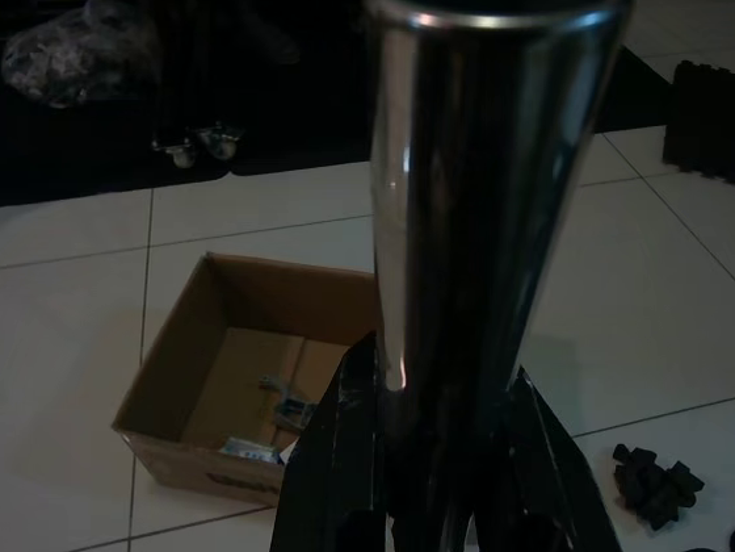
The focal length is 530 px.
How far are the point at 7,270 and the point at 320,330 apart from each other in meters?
0.558

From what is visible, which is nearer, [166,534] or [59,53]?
[166,534]

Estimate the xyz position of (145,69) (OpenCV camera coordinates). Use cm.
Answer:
(-51.0, -47.4, 121.0)

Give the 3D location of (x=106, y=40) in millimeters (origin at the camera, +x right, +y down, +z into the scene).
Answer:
(-574, -520, 1165)

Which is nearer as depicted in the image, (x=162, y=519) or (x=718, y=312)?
(x=162, y=519)

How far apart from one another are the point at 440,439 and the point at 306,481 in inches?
0.67

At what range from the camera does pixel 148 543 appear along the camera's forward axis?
23.82 inches

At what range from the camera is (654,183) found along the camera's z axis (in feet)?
3.368

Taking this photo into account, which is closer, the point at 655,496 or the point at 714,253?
the point at 655,496

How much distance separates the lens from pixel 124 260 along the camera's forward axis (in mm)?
899

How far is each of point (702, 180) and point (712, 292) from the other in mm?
307

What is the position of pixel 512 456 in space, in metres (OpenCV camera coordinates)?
(0.018, 0.023, 0.065)

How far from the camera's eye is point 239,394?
2.345 ft

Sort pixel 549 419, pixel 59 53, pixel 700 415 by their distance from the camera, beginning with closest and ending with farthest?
pixel 549 419 → pixel 700 415 → pixel 59 53

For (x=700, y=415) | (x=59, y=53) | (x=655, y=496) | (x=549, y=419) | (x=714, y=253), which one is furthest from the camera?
(x=59, y=53)

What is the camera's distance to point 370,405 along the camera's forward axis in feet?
0.232

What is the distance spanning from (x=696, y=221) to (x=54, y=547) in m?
1.125

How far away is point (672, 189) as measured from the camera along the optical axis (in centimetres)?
101.3

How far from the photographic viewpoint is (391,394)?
0.207 feet

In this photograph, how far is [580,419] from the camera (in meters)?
0.700

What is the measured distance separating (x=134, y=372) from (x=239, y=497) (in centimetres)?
26.0

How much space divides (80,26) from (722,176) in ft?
4.600

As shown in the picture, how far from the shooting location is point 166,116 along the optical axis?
981 millimetres
